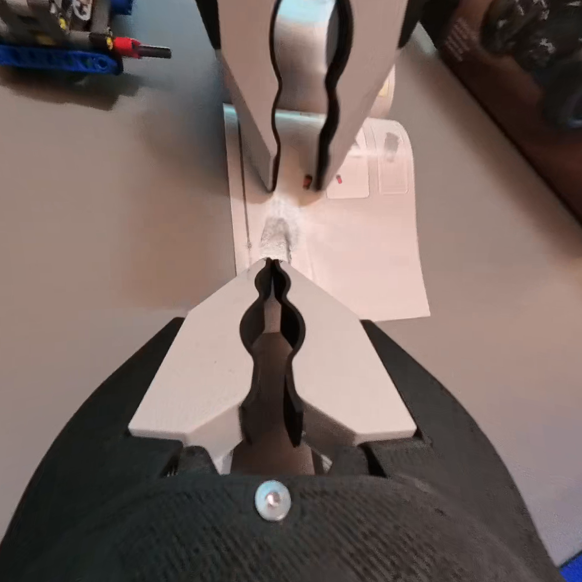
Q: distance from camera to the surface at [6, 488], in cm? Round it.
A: around 11 cm
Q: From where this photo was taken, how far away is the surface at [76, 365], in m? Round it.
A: around 0.12 m
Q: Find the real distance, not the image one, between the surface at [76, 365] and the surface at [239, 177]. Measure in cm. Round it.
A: around 12 cm
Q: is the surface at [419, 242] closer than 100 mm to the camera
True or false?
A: false
